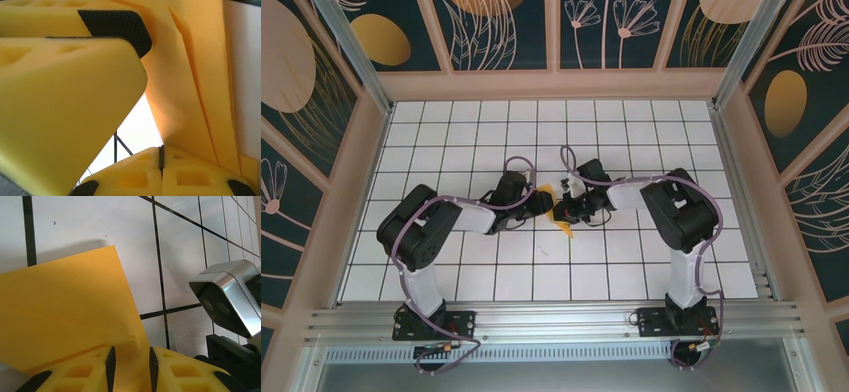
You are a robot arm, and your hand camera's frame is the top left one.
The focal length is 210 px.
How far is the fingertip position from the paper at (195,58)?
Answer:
51 millimeters
